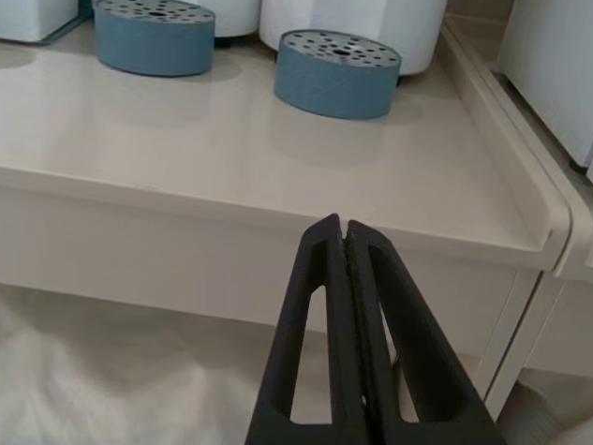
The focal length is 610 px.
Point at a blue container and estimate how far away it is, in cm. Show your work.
Position in the image: (155, 31)
Opposite edges: (95, 32), (214, 40)
Size in the image = √((214 - 95)² + (40 - 32)²) = 119 px
Real size ≈ 11.3 cm
Distance = focal length · real size / size in the image = 610 · 11.3 / 119 = 57.9 cm
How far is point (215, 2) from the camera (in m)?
0.661
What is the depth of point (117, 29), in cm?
57.2
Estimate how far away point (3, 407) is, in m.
0.674
